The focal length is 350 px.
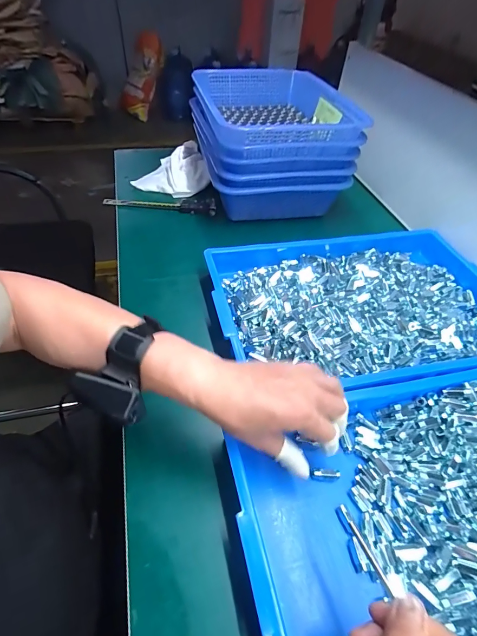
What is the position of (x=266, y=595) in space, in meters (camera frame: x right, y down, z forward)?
(0.021, 0.215, 0.261)

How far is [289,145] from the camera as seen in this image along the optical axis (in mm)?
602

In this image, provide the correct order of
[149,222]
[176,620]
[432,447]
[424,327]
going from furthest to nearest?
[149,222] > [424,327] > [432,447] > [176,620]

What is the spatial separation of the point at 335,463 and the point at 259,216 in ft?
1.608

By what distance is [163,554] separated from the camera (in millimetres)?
308

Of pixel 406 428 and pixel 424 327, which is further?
pixel 424 327

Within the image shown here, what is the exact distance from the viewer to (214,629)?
10.92 inches

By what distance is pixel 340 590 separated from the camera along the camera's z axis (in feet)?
0.994

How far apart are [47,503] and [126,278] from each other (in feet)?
1.128

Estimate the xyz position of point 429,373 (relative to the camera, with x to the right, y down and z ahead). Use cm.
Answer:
(22.7, 6.7, 42.6)

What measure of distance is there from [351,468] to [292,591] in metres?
0.132

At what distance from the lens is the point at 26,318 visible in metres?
0.320

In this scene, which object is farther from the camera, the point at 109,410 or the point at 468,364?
the point at 468,364

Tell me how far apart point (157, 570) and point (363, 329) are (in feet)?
1.167

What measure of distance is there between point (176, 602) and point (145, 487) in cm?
10.3

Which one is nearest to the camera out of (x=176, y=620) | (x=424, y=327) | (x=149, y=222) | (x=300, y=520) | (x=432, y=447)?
(x=176, y=620)

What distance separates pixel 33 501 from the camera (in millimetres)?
335

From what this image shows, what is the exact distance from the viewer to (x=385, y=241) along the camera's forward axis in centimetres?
63.8

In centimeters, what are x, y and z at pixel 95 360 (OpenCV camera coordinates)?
(-13.9, 4.1, 33.4)

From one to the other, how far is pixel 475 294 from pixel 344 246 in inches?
8.59

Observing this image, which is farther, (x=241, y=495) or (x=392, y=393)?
(x=392, y=393)

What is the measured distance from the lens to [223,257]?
57.6 cm

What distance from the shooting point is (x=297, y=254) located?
60.7cm
